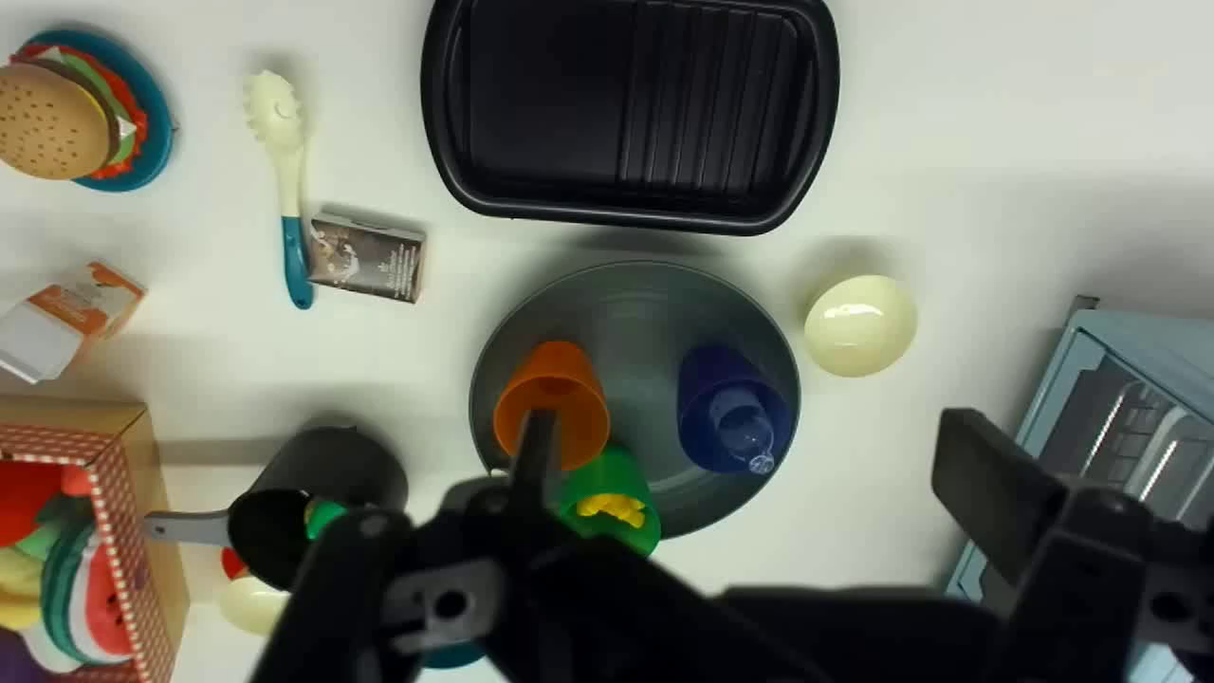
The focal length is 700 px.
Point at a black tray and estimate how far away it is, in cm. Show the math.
Pixel: (626, 112)
Endpoints: (424, 117), (833, 117)
Size in pixels = 833 - 424 = 409 px
Actual size: about 25.3 cm
Distance = focal length * actual size / size in pixels = 700 * 25.3 / 409 = 43.3 cm
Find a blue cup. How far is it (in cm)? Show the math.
Pixel: (735, 423)
Endpoints: (732, 472), (736, 350)
Size in pixels = sqrt((736 - 732)^2 + (472 - 350)^2) = 122 px
Actual size: about 8.7 cm
Distance = focal length * actual size / size in pixels = 700 * 8.7 / 122 = 49.9 cm
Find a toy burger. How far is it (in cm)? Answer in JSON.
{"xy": [86, 124], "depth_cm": 39.4}
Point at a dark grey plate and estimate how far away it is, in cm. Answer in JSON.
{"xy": [638, 311], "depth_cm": 52.1}
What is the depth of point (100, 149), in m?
0.407
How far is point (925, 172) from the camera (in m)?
0.480
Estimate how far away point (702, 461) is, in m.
0.469
